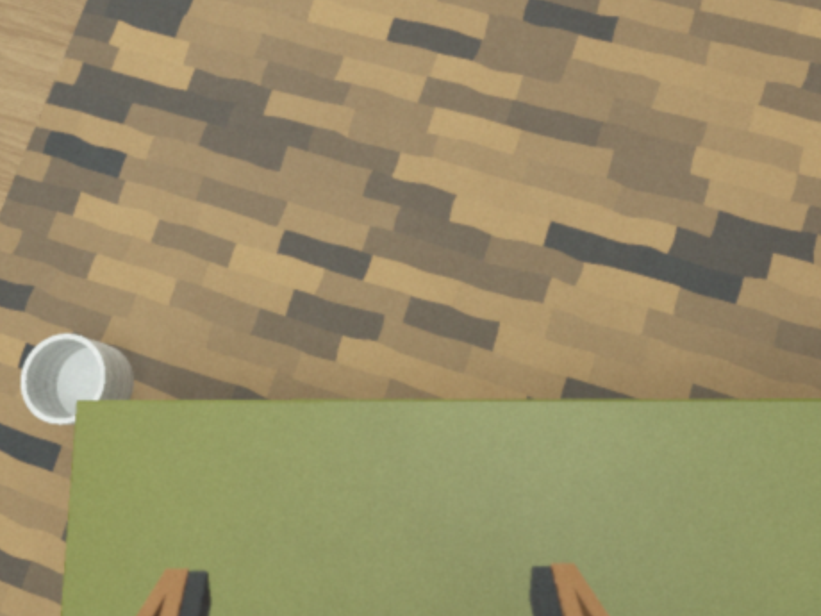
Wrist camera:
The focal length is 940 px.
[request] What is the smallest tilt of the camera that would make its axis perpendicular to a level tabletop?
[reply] 11°
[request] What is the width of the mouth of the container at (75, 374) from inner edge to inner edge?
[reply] 2.7 centimeters
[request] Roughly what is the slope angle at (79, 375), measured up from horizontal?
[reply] 0°
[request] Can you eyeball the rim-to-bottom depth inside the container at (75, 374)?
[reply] 2.2 centimeters
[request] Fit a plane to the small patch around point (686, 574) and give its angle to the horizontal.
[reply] 0°
